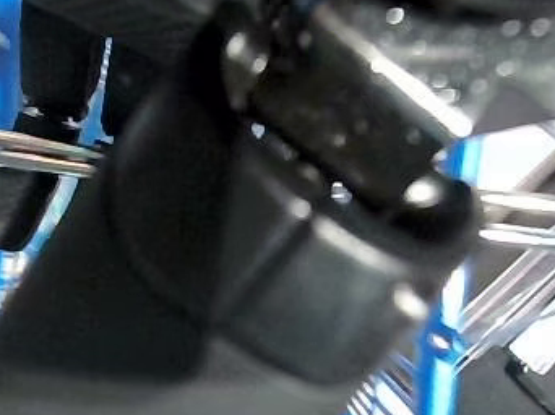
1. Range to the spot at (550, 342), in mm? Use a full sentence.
The image puts the spot at (550, 342) at a depth of 645 mm.
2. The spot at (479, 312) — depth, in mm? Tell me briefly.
The spot at (479, 312) is at a depth of 659 mm.
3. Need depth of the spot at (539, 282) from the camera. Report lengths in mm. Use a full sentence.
In camera coordinates, the spot at (539, 282) has a depth of 661 mm.
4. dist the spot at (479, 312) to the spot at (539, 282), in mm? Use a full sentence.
The Euclidean distance from the spot at (479, 312) to the spot at (539, 282) measures 84 mm.
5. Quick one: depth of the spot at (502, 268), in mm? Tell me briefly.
The depth of the spot at (502, 268) is 680 mm.
